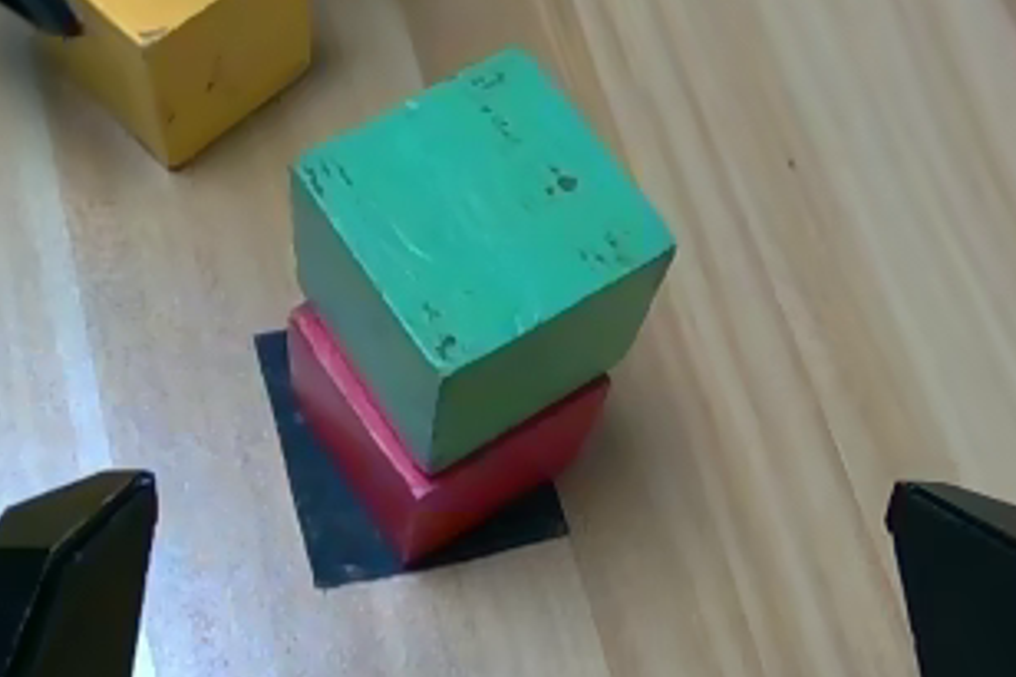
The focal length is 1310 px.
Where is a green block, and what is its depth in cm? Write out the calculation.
Location: (479, 246)
Opposite edges: (386, 113), (569, 387)
Size in pixels = sqrt((569 - 386)^2 + (387 - 113)^2) = 329 px
Physical size: about 4.8 cm
Distance = focal length * physical size / size in pixels = 1310 * 4.8 / 329 = 19.1 cm
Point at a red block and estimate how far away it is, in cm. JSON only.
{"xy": [420, 510], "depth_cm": 21.1}
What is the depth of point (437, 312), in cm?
17.1
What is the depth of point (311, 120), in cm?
27.5
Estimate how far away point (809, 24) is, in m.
0.292
